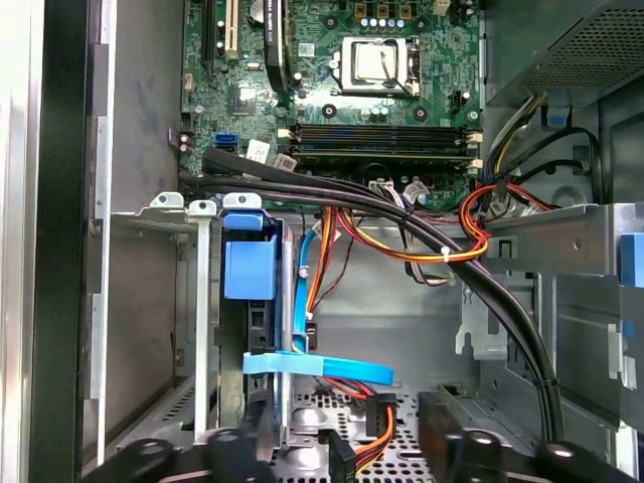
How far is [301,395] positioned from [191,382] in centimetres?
8.7

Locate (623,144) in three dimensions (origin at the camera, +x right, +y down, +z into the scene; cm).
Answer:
(24.0, -8.1, 31.3)

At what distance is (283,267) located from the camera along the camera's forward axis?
0.192m

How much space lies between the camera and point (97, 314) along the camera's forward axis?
16.9cm

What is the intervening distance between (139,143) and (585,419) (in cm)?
29.6

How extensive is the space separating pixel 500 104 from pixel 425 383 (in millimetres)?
246

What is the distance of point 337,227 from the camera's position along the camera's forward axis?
0.341 m

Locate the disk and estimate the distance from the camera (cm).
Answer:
[251,272], 18.0 cm

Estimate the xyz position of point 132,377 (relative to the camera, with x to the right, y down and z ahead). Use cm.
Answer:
(-11.5, 8.0, 24.0)

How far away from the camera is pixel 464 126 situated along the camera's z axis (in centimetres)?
31.2

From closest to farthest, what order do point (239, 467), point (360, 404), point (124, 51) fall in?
point (239, 467) → point (124, 51) → point (360, 404)

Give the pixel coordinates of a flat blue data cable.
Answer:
(317,366)

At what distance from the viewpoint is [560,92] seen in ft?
1.016

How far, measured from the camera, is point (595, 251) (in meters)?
0.193

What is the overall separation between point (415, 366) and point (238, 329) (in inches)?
7.98

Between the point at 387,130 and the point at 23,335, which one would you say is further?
the point at 387,130

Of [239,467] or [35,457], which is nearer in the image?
[239,467]

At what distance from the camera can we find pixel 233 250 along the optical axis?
0.592 ft

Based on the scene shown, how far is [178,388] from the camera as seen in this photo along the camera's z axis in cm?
27.5
